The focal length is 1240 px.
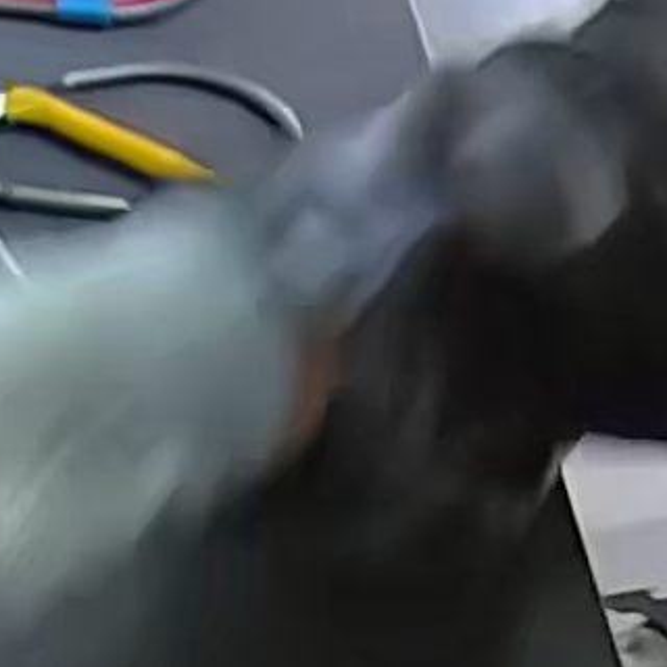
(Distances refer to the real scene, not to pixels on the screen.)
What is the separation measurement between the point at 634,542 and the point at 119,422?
0.320 metres

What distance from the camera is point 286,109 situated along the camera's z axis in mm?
417

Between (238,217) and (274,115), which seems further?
(274,115)

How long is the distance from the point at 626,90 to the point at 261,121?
6.62 inches

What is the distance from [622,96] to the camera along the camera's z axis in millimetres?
272

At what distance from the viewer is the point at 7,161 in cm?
39.7

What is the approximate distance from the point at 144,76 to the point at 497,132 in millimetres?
192

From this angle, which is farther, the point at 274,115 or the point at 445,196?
the point at 274,115

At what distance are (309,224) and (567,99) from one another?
3.17 inches

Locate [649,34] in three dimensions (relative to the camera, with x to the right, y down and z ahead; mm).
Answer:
(69, -66, 279)

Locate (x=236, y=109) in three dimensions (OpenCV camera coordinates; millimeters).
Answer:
(-32, -74, 418)

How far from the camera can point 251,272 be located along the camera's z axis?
0.698 ft

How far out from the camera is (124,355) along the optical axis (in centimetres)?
20.3

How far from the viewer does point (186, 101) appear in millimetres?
420

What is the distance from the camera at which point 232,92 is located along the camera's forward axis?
1.381 feet

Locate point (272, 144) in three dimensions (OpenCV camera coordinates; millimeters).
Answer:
(-20, -61, 409)

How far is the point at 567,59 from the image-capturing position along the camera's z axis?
0.274 meters

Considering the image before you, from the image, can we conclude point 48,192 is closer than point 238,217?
No

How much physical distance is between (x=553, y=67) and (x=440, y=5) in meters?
1.369

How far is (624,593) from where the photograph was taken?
47.7 cm

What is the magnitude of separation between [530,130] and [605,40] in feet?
0.097
